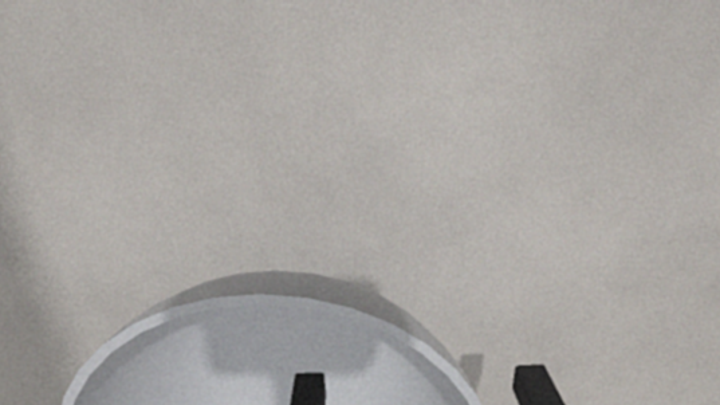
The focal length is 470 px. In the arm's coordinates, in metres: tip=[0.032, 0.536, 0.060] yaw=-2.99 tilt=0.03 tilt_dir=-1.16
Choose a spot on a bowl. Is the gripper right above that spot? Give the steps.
Bowl: pixel (240, 382)
Spot straight below the gripper: (411, 337)
Error right in the image ≈ -0.069 m
Error up in the image ≈ -0.033 m
Image right, in the arm's axes = (cos(yaw), sin(yaw)) = (cos(-2.99), sin(-2.99)) = (-0.989, -0.151)
Image up, in the arm's axes = (-sin(yaw), cos(yaw)) = (0.151, -0.989)
Move = error right * image right + error up * image up = -0.069 * (-0.989, -0.151) + (-0.033) * (0.151, -0.989) = (0.063, 0.043) m
Target = tip + move = (0.032, 0.536) + (0.063, 0.043) = (0.095, 0.579) m
Length of the move = sqrt(0.063^2 + 0.043^2) = 0.076 m
Lined up (within 0.02 m)? 0.076 >= 0.02, so no
